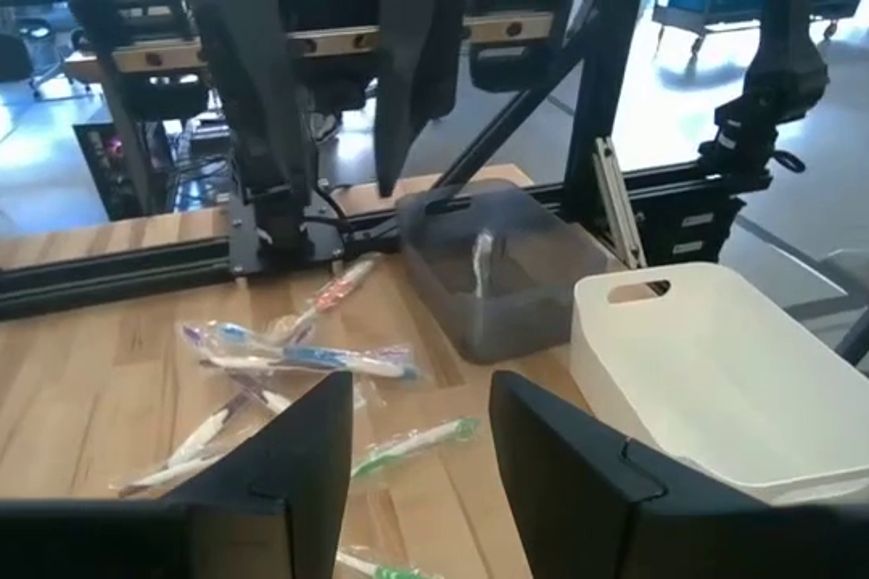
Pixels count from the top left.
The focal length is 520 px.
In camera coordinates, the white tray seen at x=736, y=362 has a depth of 16in.
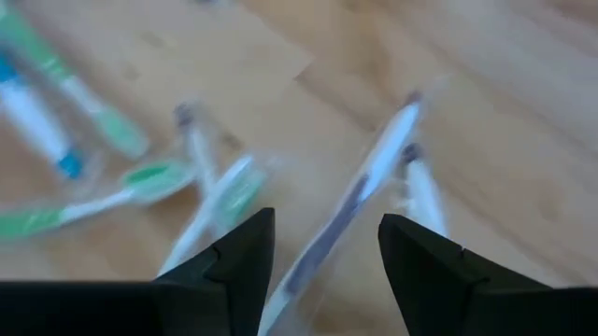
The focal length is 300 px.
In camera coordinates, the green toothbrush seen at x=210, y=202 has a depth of 5in.
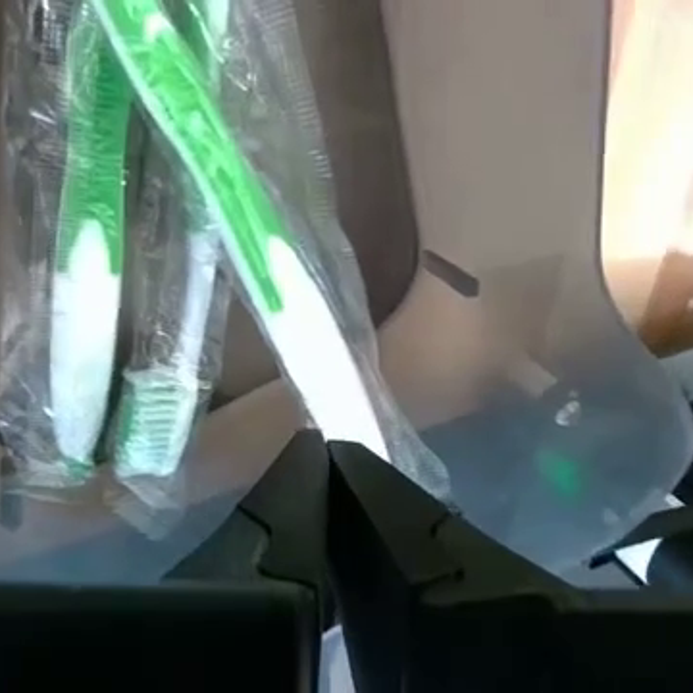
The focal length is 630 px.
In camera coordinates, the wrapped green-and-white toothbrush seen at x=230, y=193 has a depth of 5in.
